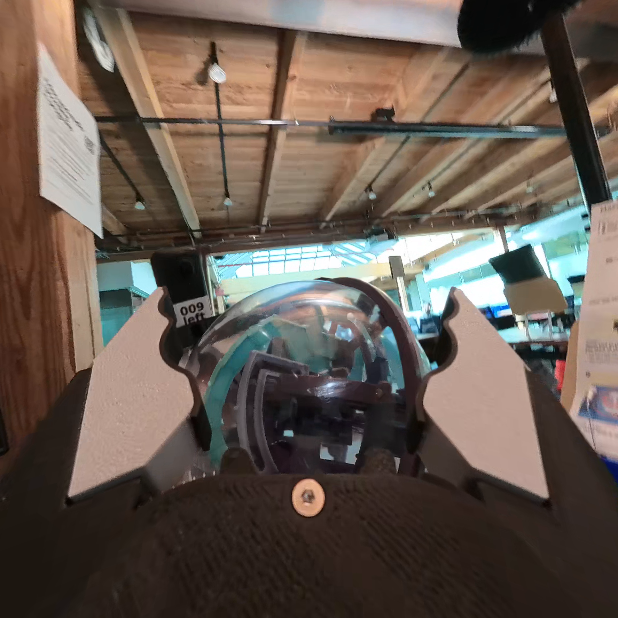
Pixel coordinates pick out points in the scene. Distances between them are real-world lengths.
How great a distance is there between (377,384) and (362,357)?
0.049 feet

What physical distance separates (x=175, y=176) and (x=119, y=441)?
4.046 metres

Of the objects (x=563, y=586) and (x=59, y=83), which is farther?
(x=59, y=83)

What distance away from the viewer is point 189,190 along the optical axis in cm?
428.1

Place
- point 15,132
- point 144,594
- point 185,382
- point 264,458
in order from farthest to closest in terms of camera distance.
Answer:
1. point 15,132
2. point 264,458
3. point 185,382
4. point 144,594

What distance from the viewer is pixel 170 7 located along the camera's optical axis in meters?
1.062

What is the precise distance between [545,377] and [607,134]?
12.488 feet

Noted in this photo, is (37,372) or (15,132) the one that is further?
(15,132)

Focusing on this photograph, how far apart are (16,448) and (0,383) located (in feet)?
0.498

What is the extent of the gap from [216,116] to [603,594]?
3.731 meters

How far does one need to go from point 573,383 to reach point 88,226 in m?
1.227

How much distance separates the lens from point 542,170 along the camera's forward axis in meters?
4.934

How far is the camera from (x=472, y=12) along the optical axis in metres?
0.800

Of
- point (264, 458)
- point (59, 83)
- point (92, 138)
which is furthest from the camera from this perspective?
point (92, 138)

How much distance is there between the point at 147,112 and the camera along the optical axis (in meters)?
2.431

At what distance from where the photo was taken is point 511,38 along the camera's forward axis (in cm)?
87.5

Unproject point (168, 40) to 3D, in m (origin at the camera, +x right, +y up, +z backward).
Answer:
(-1.100, 2.093, -2.140)

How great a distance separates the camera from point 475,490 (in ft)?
0.190

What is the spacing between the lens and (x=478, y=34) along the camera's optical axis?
34.01 inches

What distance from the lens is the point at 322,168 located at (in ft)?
13.878

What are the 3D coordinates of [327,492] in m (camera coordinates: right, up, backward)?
(0.003, -0.033, -0.051)

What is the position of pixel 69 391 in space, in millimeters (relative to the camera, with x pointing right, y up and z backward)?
(-62, -22, -73)

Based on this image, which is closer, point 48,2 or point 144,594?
point 144,594
